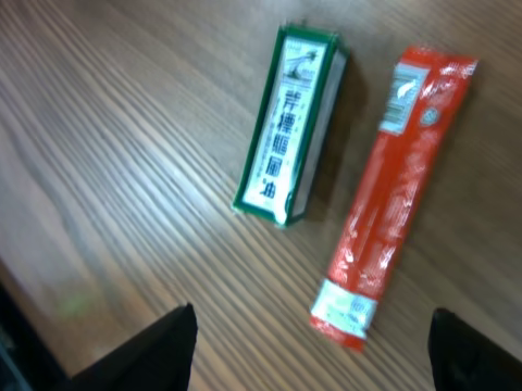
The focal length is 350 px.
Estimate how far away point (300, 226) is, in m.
0.200
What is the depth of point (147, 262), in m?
0.245
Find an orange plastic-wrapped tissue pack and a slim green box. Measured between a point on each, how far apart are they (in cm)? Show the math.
Orange plastic-wrapped tissue pack: at (432, 74), depth ≈ 16.1 cm
Slim green box: at (311, 53), depth ≈ 16.2 cm
Difference in the image plane ≈ 5.6 cm
Depth difference = 16.2 − 16.1 = 0.1 cm
Total distance = √(difference in the image plane² + depth difference²) = √(5.6² + 0.1²) = 5.6 cm
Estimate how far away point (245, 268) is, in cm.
21.6
